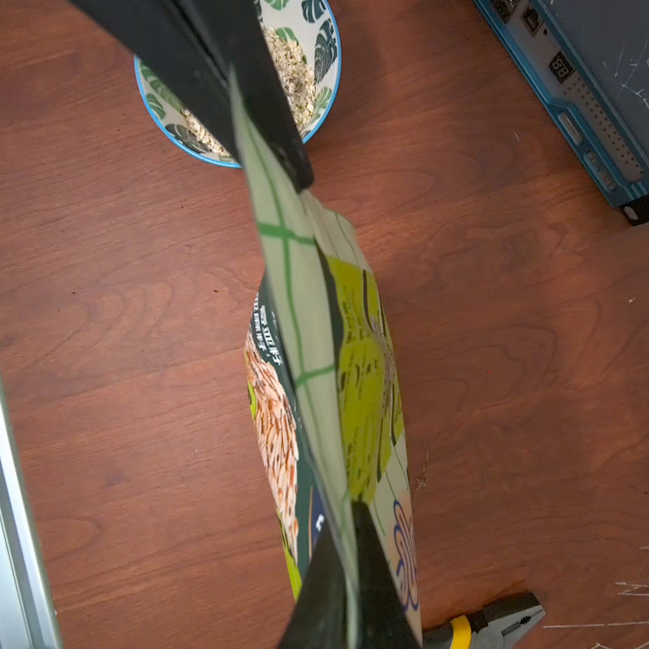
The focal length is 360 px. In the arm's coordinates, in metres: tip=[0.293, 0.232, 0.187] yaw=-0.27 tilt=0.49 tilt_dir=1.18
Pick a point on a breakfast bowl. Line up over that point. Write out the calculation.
Breakfast bowl: at (158, 101)
Spot straight below the gripper: (339, 397)
Offset right in the image ≈ -0.112 m
Offset up in the image ≈ 0.176 m
Image right, in the arm's axes = (cos(yaw), sin(yaw)) = (cos(-0.27), sin(-0.27)) = (0.964, -0.267)
Image up, in the arm's axes = (-sin(yaw), cos(yaw)) = (0.267, 0.964)
Move = offset right × image right + offset up × image up = -0.112 × (0.964, -0.267) + 0.176 × (0.267, 0.964) = (-0.061, 0.200) m
Target = tip + move = (0.293, 0.232) + (-0.061, 0.200) = (0.232, 0.432) m
Distance to move = √((-0.061)² + 0.200²) = 0.209 m
Lined up before moving (within 0.02 m)? 0.209 ≥ 0.02, so no
